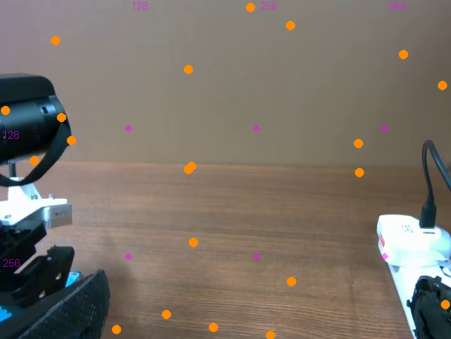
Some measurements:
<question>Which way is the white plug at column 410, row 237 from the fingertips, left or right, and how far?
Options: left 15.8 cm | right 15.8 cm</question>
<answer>right 15.8 cm</answer>
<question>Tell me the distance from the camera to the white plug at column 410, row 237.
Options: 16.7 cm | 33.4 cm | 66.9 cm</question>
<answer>33.4 cm</answer>
